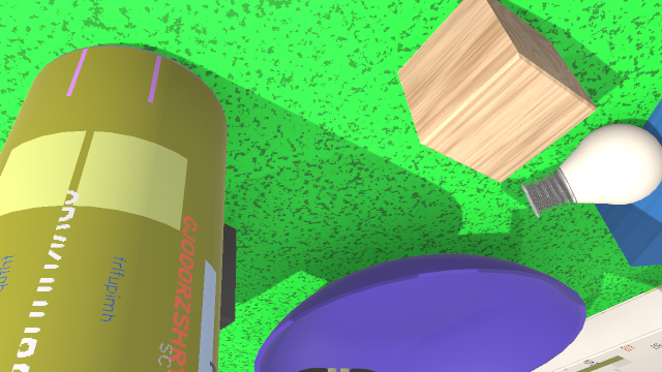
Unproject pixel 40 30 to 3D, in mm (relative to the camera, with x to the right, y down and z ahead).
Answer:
(-88, -47, 153)

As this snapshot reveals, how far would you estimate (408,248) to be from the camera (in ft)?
0.88

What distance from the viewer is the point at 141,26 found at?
0.15 m

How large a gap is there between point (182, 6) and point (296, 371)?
0.24 metres

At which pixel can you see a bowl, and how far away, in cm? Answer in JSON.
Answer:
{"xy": [429, 319], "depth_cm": 32.7}

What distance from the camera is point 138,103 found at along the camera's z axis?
5.53 inches

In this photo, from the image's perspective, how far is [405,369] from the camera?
0.35m

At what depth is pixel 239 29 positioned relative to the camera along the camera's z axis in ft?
0.53

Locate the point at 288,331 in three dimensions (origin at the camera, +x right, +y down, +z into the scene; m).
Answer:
(-0.024, 0.083, 0.286)

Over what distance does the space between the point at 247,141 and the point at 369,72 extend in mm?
55

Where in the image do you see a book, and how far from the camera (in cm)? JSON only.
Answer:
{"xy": [617, 339], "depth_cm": 34.3}

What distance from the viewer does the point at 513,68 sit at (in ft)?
0.44

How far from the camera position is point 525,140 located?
0.16 meters

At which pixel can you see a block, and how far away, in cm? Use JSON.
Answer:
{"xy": [490, 90], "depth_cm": 14.0}

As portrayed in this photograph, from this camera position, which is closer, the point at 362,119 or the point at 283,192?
the point at 362,119

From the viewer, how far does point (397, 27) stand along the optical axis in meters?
0.17

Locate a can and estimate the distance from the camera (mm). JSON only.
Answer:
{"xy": [113, 218], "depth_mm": 114}

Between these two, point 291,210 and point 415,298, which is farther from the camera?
point 415,298

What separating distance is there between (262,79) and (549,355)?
0.26 meters

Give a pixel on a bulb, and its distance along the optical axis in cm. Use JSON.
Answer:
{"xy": [603, 171], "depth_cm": 19.5}

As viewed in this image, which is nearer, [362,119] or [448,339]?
[362,119]

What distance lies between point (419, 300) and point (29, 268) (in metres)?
0.24
